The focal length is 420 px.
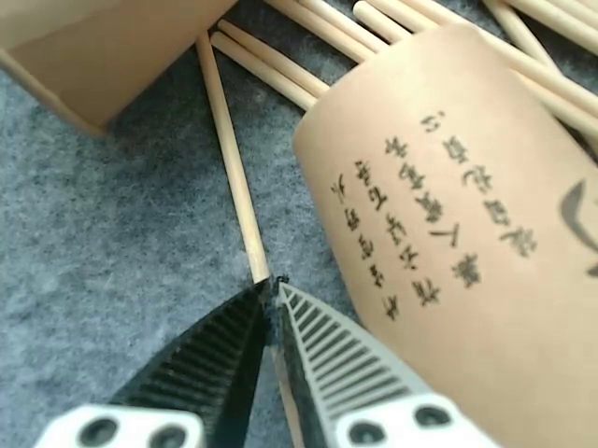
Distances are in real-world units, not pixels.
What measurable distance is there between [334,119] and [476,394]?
59 mm

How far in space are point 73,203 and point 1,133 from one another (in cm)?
3.9

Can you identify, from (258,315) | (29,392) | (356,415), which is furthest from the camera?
(29,392)

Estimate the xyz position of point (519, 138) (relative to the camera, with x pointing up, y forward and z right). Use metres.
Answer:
(0.016, 0.077, 0.040)

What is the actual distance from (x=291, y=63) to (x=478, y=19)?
66 millimetres

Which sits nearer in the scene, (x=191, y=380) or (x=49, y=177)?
(x=191, y=380)

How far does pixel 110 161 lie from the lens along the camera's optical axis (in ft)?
0.478

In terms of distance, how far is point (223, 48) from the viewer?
145mm

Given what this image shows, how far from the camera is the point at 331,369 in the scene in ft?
0.281

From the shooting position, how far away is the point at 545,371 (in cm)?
6.7

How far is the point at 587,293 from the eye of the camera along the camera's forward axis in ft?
0.221

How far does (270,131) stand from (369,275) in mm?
73

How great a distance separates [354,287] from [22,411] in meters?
0.120

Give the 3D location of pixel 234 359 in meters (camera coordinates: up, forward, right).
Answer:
(-0.030, 0.094, -0.014)

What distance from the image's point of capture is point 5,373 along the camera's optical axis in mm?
139

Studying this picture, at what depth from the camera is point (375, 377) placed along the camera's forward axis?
0.267 feet

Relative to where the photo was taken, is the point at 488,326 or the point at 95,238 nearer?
the point at 488,326

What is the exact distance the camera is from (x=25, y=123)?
0.150 m

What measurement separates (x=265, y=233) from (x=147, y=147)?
51 mm

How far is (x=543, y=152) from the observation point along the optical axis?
3.00 inches

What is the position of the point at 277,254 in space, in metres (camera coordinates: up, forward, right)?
(-0.010, 0.137, -0.007)

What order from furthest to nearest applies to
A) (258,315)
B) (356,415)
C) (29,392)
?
1. (29,392)
2. (258,315)
3. (356,415)

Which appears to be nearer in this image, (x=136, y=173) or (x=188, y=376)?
(x=188, y=376)
